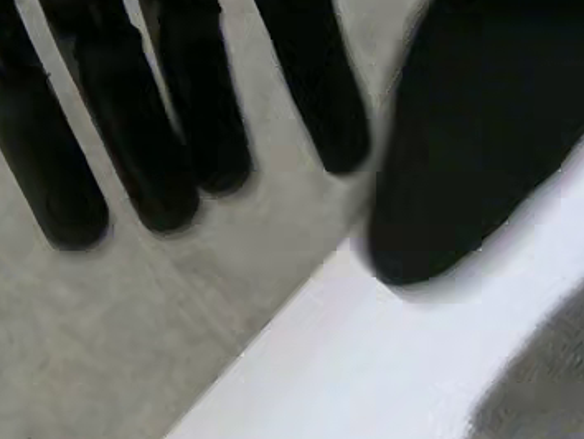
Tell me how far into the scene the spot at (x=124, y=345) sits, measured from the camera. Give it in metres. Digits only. 0.657
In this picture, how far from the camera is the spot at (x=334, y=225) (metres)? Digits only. 0.785
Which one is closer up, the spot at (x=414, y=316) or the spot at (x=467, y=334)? spot at (x=467, y=334)
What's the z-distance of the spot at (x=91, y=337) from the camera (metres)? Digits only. 0.645
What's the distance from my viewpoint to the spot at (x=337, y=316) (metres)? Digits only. 0.592
